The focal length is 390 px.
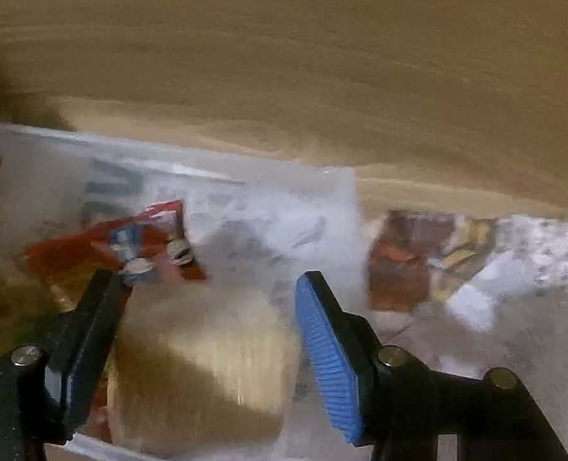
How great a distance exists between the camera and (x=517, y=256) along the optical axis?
273 millimetres

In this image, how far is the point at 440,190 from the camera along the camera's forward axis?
0.895 ft

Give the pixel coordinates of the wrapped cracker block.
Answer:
(204, 374)

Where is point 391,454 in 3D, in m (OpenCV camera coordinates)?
(0.020, 0.038, 0.058)

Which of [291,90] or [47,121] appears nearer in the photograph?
[291,90]

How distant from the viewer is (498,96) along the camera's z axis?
21.6 cm

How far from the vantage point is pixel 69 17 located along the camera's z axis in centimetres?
19.6

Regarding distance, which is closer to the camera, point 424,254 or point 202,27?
point 202,27

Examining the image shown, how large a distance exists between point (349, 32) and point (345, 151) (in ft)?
0.27

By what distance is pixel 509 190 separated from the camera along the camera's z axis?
0.27 metres

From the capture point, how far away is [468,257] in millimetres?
266

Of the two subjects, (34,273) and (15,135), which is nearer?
(34,273)

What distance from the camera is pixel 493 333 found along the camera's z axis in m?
0.23

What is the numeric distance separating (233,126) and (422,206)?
0.482 feet

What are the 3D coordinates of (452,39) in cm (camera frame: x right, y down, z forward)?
(10.3, -10.5, 19.5)

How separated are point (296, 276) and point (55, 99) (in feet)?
0.70

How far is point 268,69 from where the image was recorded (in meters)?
0.22

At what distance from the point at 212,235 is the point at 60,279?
11.2 centimetres
